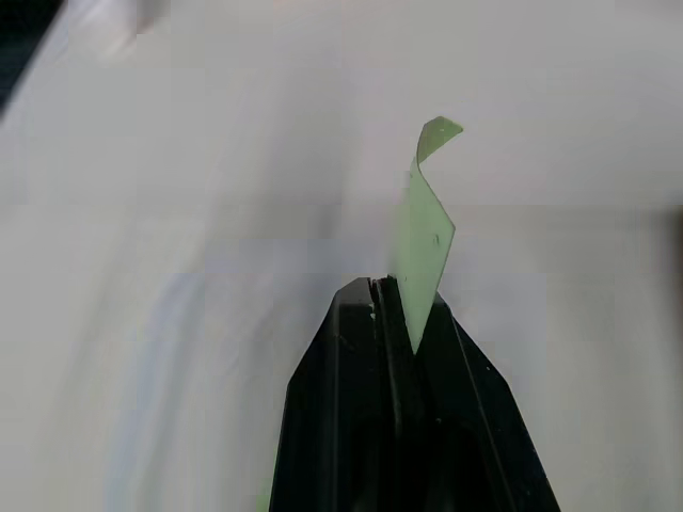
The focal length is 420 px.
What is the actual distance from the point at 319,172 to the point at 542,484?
0.682ft

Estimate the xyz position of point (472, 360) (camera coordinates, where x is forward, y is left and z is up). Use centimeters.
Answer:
(6.4, -2.0, -1.6)

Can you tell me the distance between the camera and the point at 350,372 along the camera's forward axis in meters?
0.061

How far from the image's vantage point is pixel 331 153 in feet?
0.810

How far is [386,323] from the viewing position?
7.0cm

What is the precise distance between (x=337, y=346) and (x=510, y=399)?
0.087 feet

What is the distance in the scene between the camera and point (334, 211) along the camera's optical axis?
0.226 meters

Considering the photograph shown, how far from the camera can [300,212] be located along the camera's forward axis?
9.12 inches

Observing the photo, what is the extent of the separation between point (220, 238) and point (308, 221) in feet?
0.172

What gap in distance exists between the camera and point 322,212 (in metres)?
0.228

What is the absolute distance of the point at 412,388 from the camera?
61mm

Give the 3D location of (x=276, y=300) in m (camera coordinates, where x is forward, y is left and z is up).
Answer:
(0.213, 0.033, -0.022)

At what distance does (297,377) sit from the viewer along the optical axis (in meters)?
0.064

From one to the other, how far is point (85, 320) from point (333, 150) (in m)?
0.171

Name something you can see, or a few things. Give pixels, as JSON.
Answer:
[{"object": "green note", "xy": [427, 240]}]
